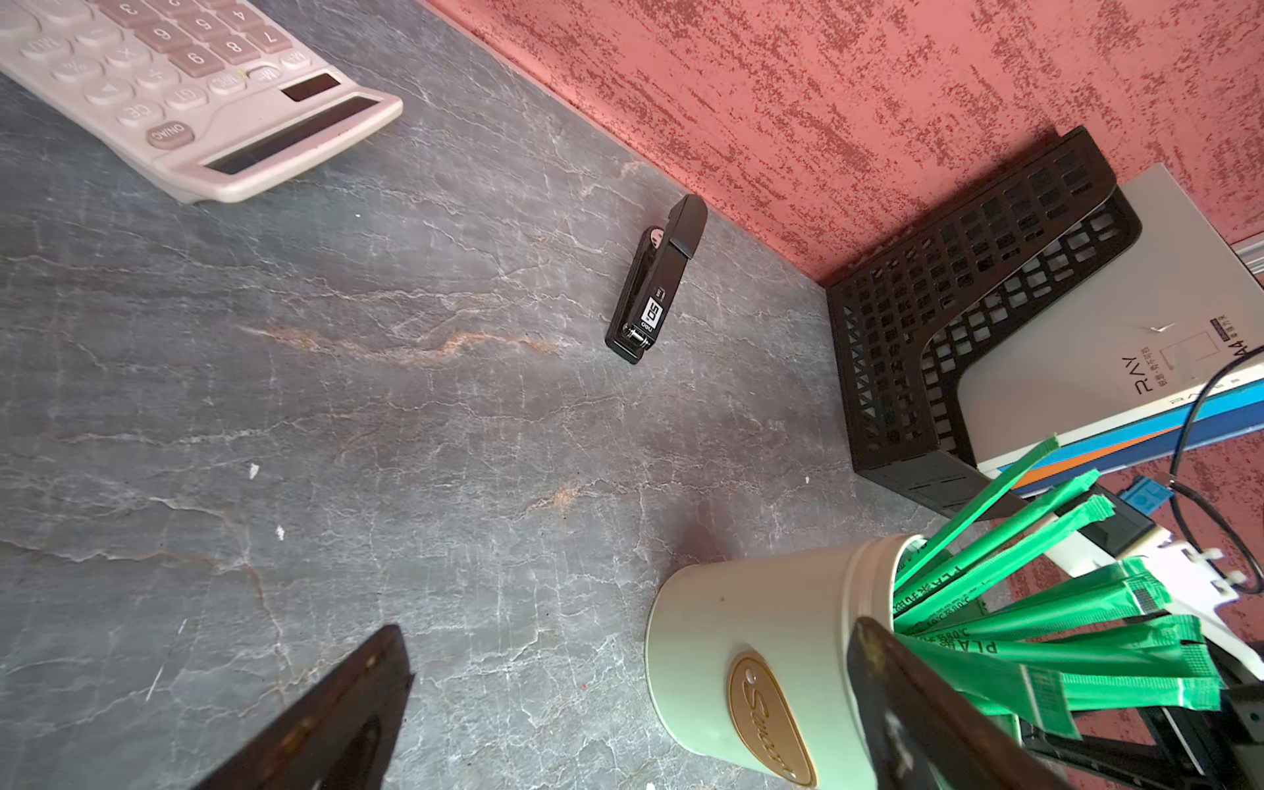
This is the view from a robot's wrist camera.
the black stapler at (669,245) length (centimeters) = 14.9
